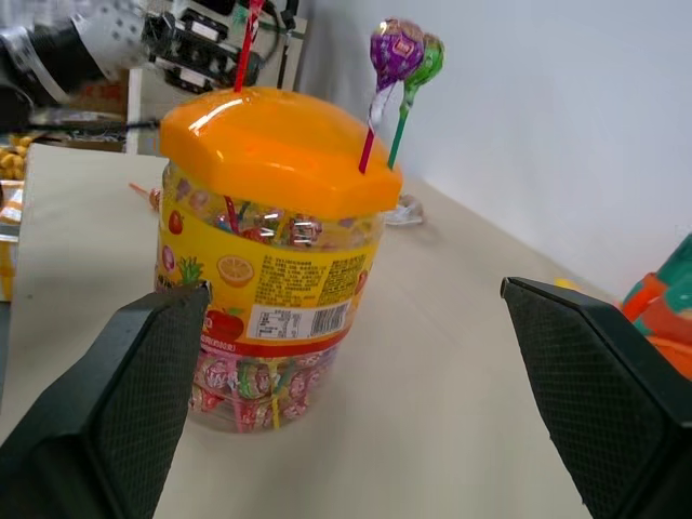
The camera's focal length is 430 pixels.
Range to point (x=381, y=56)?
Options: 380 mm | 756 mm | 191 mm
191 mm
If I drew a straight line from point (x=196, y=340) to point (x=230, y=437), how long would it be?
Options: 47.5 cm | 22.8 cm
22.8 cm
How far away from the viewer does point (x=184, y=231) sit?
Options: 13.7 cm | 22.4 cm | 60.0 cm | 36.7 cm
22.4 cm
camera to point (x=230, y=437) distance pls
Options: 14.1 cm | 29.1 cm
29.1 cm
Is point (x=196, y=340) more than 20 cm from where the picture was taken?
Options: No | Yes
No
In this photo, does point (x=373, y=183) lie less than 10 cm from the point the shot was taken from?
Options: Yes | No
No
